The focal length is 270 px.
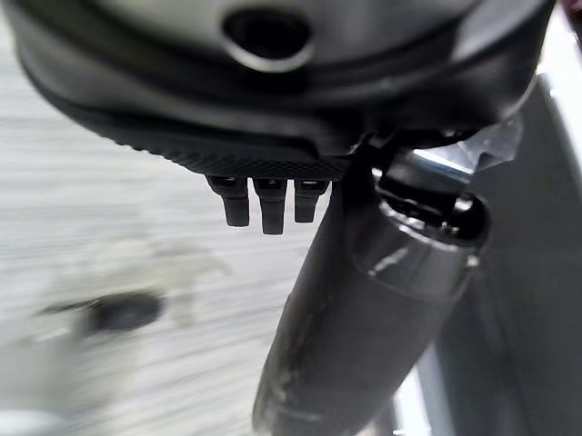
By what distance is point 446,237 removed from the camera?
7.2 cm

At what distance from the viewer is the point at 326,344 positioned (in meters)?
0.095

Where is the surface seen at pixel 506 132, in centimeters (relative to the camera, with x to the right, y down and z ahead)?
(4.9, -2.3, 6.7)

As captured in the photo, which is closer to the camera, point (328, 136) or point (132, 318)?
point (328, 136)

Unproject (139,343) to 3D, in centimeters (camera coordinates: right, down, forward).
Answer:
(-32.8, 22.9, 54.5)

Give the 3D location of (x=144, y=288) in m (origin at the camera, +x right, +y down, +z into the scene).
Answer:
(-0.330, 0.123, 0.565)

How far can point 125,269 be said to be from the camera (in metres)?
0.564

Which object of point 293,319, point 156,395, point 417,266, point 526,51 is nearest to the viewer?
point 526,51

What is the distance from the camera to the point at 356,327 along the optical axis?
0.285 feet

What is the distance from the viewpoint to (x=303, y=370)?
0.339 feet

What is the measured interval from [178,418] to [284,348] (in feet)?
1.949

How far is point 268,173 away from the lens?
86mm

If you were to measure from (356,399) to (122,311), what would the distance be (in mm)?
585

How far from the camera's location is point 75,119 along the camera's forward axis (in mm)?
60

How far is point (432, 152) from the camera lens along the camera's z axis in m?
0.068

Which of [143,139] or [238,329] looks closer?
[143,139]

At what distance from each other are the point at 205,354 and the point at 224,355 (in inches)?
1.55

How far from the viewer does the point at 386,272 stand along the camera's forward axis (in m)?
0.076

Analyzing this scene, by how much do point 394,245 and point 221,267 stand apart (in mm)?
605

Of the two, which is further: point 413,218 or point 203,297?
point 203,297

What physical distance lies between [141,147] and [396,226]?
6.8 centimetres

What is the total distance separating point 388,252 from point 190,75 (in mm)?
60

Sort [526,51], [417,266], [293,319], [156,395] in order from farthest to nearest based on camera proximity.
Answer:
[156,395], [293,319], [417,266], [526,51]
